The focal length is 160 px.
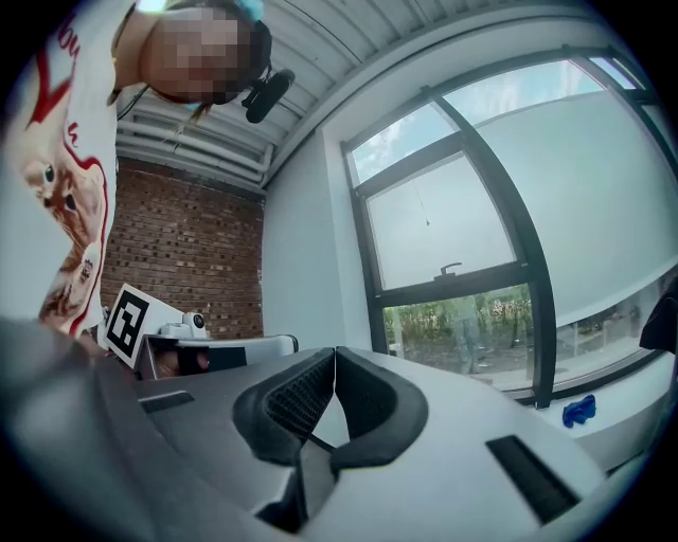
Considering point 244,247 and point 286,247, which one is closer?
point 286,247

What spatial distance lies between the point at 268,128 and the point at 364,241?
1688mm

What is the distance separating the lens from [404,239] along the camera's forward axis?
3.200ft

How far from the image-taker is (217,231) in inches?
54.72

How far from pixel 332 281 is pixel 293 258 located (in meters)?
0.456

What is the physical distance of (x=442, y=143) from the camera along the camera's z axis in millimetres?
766

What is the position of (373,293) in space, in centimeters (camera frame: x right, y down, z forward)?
(23.5, 17.2, 100.8)

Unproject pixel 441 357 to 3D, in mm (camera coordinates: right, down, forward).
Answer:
(622, 539, 780)

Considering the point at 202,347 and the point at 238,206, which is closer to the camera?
the point at 202,347

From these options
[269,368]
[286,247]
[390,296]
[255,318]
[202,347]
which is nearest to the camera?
[269,368]

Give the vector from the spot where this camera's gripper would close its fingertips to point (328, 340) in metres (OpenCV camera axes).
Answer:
(-0.039, 0.366, 0.758)

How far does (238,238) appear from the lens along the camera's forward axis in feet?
5.095

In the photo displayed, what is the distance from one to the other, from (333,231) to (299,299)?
52.9 cm

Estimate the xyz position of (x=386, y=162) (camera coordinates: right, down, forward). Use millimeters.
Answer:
(406, -865, 1150)

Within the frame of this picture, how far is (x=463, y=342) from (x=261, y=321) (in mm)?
1715

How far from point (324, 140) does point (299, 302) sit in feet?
4.464

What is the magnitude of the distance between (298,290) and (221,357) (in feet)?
3.427

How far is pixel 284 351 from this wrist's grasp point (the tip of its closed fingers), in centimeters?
5.6

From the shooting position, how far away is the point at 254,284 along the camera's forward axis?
158.0 centimetres

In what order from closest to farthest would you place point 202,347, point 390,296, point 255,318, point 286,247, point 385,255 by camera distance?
point 202,347
point 390,296
point 385,255
point 286,247
point 255,318

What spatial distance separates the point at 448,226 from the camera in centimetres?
79.0

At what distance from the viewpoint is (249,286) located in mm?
1530

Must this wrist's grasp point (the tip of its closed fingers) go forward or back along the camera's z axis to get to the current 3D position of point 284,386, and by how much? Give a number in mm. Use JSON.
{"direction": "back", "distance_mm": 50}

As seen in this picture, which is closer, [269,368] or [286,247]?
[269,368]

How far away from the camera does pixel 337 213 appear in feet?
3.304

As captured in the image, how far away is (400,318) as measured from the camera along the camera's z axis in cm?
99.0

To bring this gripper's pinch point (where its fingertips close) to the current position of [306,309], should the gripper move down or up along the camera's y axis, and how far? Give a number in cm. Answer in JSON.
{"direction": "down", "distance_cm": 22.9}
